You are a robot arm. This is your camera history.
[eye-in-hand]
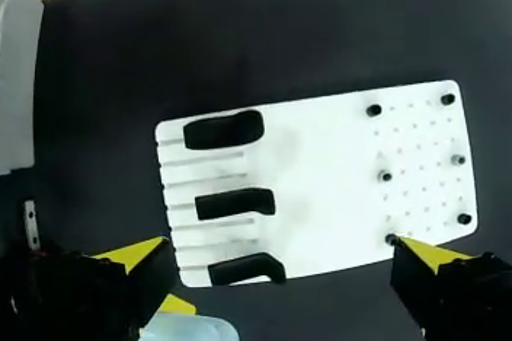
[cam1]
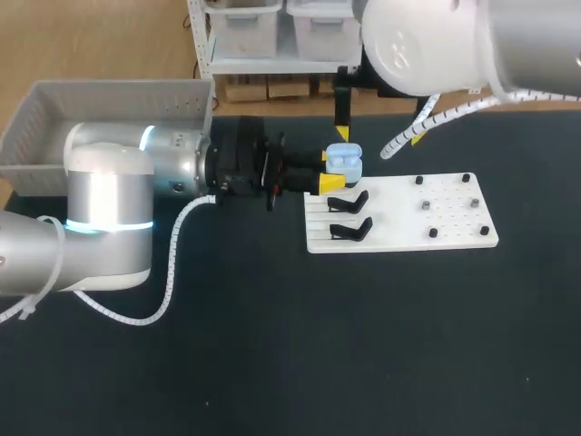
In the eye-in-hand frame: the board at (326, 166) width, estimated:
0.16m
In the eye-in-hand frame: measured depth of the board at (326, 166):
0.27m
